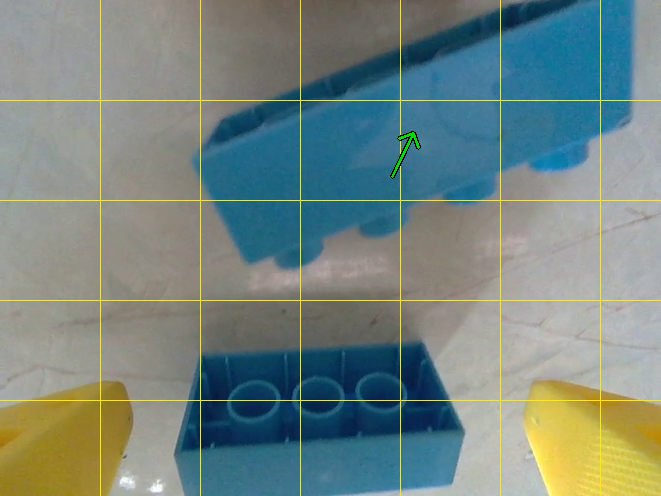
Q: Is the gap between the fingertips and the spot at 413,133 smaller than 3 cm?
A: No
